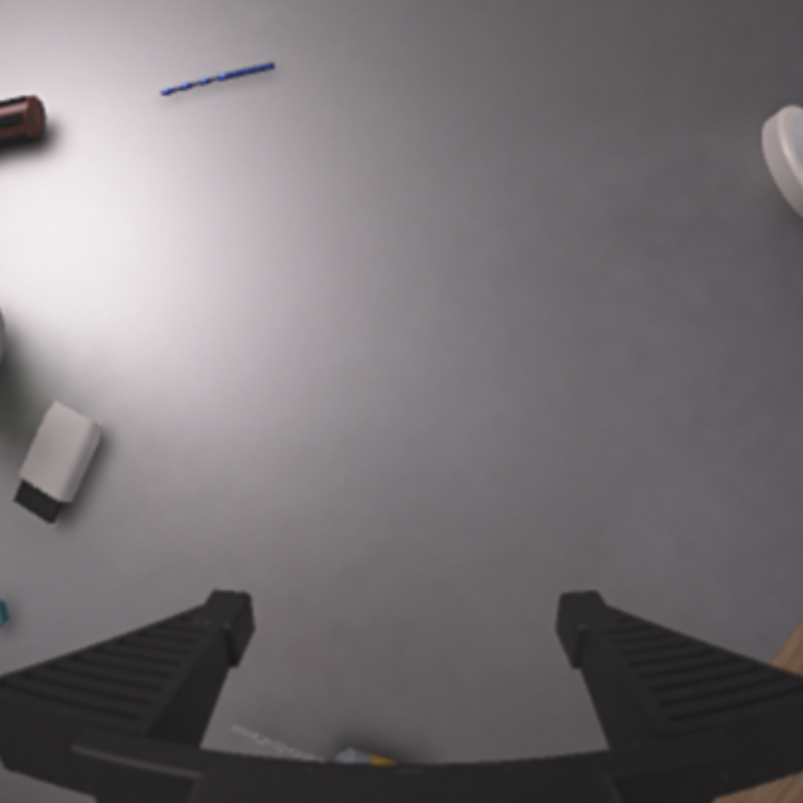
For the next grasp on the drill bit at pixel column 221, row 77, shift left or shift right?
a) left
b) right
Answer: a
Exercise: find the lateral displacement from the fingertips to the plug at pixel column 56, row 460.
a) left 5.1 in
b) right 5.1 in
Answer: a
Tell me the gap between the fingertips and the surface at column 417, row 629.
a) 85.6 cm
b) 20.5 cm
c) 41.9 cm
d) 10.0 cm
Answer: d
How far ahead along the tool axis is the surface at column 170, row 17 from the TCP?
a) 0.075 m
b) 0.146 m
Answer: b
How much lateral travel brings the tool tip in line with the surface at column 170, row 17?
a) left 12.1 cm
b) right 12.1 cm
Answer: a
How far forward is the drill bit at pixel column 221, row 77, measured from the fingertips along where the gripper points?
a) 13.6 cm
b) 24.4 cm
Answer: a
